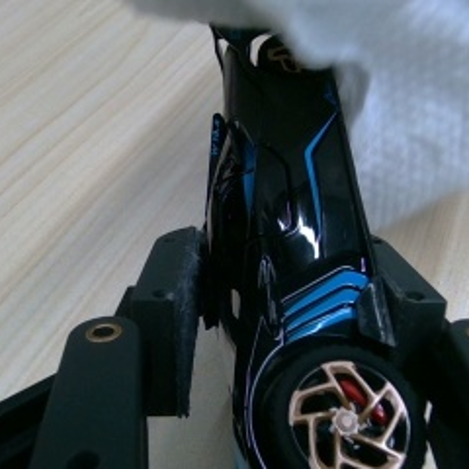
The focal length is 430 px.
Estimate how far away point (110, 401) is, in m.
0.06
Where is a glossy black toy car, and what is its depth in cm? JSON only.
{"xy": [327, 407], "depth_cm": 6.6}
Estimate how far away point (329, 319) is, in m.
0.07
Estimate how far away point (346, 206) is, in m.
0.08
